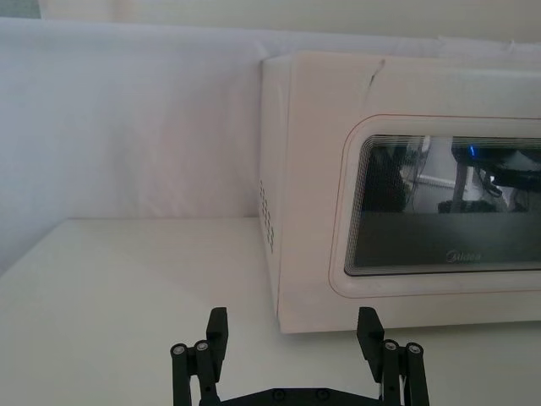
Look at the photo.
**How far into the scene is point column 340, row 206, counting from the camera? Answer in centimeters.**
26.4 centimeters

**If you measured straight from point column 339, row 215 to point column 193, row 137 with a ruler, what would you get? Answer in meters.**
0.331 meters

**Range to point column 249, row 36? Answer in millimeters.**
475 millimeters

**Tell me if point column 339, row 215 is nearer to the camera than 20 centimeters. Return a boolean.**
false

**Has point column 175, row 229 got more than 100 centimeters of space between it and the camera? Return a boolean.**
false

